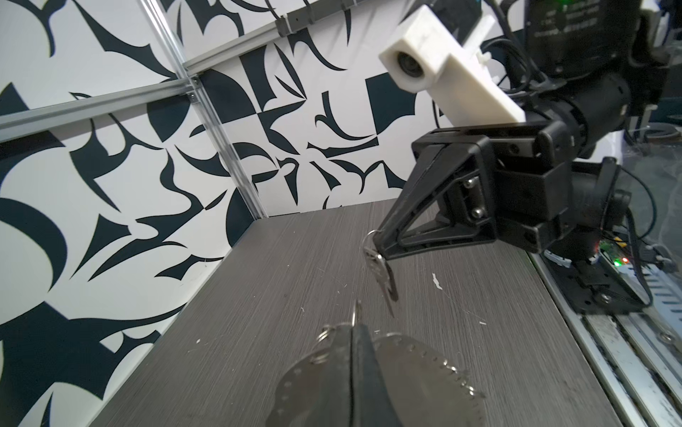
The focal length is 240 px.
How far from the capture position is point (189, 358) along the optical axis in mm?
431

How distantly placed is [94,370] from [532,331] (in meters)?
0.709

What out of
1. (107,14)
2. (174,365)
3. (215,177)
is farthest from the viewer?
(215,177)

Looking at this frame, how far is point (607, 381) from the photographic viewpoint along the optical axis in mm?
252

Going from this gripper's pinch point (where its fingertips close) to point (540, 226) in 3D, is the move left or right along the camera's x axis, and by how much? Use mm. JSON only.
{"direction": "right", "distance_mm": 107}

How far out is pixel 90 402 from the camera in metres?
0.407

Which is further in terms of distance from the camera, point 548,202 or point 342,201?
point 342,201

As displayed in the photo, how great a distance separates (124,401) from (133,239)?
274mm

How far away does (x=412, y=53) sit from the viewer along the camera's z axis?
122mm

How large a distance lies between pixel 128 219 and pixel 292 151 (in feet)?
1.399

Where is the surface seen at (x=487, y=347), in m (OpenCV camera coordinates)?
(0.184, 0.173, 0.311)

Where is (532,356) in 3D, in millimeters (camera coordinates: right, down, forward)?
(225, 172, 289)

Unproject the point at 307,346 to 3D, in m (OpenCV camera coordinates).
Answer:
(-0.065, 0.213, 0.386)

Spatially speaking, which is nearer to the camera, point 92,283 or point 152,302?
point 92,283

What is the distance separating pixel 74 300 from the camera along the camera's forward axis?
41.0 centimetres

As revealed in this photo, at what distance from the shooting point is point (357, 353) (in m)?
0.078

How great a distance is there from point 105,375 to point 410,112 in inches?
32.49

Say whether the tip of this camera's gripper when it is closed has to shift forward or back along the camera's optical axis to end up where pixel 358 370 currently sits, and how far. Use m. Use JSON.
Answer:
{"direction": "back", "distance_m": 0.024}

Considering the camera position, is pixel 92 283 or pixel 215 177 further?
pixel 215 177

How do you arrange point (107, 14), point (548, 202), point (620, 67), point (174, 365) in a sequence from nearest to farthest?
point (548, 202)
point (620, 67)
point (174, 365)
point (107, 14)

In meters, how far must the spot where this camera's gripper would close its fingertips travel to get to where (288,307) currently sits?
0.407

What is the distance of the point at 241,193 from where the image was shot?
83.3 cm

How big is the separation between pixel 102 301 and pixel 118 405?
0.169 m

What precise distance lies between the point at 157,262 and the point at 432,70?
0.667 meters

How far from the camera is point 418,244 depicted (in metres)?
0.154

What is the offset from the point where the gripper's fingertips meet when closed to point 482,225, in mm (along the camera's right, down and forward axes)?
(88, -38, 60)

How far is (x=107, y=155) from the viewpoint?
483mm
